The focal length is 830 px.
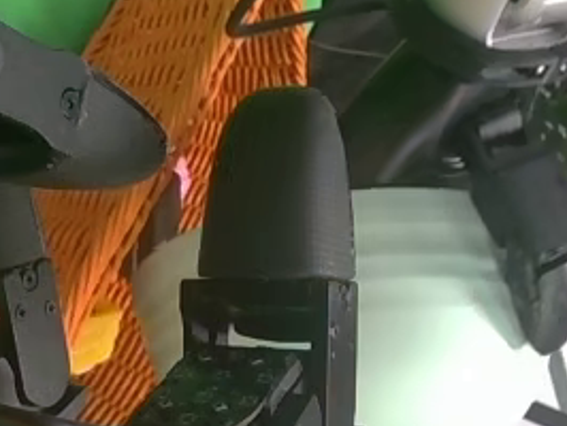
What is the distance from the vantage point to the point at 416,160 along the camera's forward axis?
0.366 meters

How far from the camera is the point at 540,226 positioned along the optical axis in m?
0.333

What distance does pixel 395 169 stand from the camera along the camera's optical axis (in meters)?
0.367

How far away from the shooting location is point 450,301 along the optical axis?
334 mm

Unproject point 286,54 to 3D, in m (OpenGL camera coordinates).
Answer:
(0.001, 0.094, -0.504)

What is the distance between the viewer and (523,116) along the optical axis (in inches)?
14.02

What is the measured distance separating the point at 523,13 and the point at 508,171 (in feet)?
0.205

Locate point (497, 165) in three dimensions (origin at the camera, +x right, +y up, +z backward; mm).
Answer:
(87, 19, -344)

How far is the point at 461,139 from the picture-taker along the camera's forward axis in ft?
1.171

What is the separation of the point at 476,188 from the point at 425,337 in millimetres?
69

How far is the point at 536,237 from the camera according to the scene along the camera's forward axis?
0.332 m

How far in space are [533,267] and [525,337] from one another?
0.035 m

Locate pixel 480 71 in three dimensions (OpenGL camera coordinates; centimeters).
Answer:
(7.6, 5.5, -33.1)

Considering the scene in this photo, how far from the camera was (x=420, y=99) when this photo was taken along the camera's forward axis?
353 mm

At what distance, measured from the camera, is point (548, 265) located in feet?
1.095

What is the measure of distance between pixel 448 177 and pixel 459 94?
39 millimetres
